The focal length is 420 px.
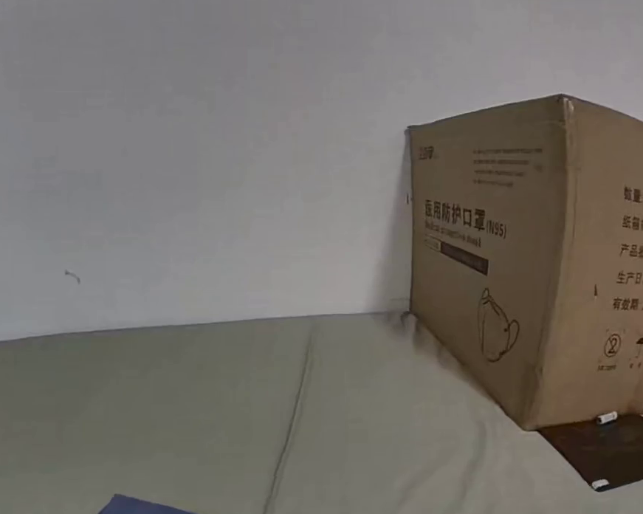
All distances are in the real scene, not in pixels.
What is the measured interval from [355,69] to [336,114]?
134 millimetres

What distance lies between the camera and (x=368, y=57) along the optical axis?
1036 mm

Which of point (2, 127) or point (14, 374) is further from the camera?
point (2, 127)

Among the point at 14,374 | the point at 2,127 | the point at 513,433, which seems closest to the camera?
the point at 513,433

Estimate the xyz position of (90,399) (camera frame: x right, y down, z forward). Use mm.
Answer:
(-411, 248, 639)

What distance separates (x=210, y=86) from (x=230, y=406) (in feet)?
2.502

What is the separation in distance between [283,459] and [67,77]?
3.360 feet

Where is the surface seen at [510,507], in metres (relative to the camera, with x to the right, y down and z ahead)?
(0.250, 0.275, 0.424)

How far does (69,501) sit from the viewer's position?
0.379 meters

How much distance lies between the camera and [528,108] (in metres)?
0.589

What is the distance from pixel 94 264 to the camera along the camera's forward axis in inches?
38.94

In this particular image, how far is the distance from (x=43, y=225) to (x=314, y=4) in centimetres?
90.9

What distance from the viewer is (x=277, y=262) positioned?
1087mm

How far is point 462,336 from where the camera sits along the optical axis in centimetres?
84.4

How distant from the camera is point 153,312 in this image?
41.09 inches

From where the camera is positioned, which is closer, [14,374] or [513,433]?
[513,433]

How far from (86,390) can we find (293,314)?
0.583 meters

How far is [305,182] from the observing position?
1065 mm

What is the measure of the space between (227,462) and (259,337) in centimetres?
47.1

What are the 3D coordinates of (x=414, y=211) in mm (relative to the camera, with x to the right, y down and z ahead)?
(244, -123, 1102)

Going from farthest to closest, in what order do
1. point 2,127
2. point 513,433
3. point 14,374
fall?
point 2,127 > point 14,374 > point 513,433

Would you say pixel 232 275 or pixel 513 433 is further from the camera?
pixel 232 275

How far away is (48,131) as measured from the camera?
907mm
